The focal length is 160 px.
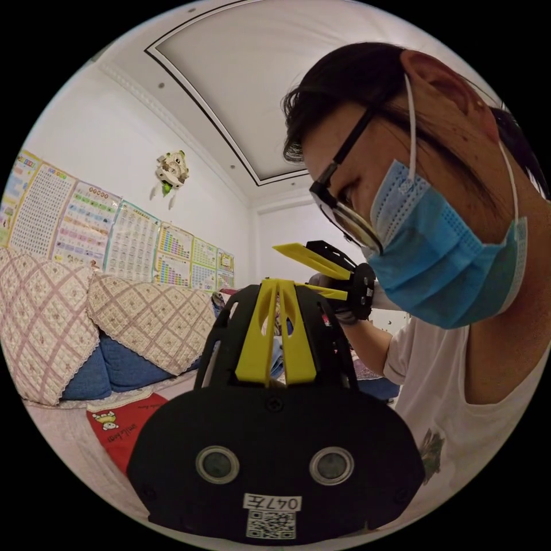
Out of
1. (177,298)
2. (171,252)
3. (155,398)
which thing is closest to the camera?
(155,398)

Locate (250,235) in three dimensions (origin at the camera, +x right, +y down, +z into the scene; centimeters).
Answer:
(-55.9, -92.2, 332.0)

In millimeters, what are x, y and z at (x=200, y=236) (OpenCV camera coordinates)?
(-1039, -572, 1993)

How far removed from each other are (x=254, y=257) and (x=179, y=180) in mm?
2016

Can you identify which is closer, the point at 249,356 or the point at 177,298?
the point at 249,356

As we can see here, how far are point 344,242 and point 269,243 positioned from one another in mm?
1458

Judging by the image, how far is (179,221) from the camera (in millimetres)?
1662

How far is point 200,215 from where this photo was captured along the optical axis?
2.009 meters

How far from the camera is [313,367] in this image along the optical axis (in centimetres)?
6.4

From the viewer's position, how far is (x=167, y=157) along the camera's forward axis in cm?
131.0

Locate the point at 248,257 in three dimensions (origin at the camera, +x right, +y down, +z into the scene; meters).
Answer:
(-0.576, -0.445, 3.256)

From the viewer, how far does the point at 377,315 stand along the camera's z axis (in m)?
2.504

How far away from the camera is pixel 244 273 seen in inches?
120.50

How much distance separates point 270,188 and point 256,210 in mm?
570

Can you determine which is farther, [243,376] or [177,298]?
[177,298]

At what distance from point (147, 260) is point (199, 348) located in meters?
0.983

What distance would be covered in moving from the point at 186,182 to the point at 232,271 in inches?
61.59

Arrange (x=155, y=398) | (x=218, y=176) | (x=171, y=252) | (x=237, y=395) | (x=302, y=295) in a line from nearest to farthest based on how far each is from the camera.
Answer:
(x=237, y=395) < (x=302, y=295) < (x=155, y=398) < (x=171, y=252) < (x=218, y=176)

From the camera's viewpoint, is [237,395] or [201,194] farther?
[201,194]

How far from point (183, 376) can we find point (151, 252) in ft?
3.879

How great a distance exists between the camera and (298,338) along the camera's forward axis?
7.7 centimetres

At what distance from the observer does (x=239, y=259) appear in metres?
2.906

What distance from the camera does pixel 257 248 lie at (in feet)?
10.771
